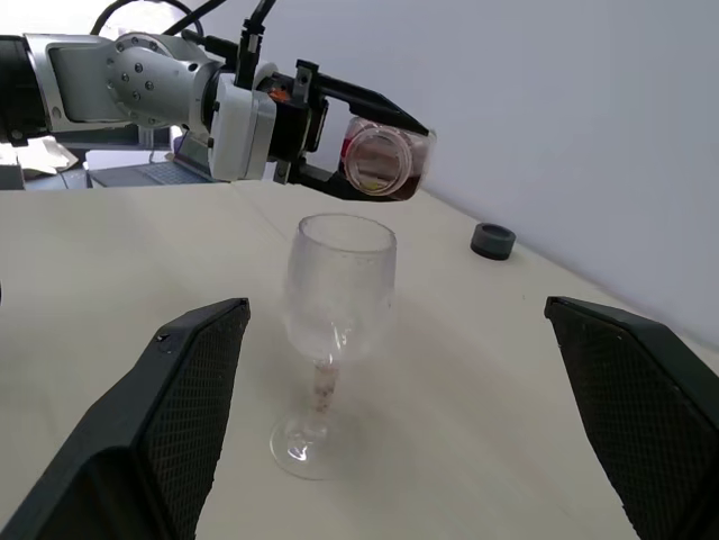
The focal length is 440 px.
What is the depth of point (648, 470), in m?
0.07
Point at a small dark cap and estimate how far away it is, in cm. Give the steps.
Pixel: (492, 241)
Endpoints: (473, 235), (511, 248)
Apparent size = sqrt((511 - 473)^2 + (248 - 235)^2) = 40 px
Real size ≈ 6.0 cm
Distance from the camera = focal length * real size / apparent size = 440 * 6.0 / 40 = 66.0 cm
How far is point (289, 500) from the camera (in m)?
0.29
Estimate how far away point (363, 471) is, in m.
0.32
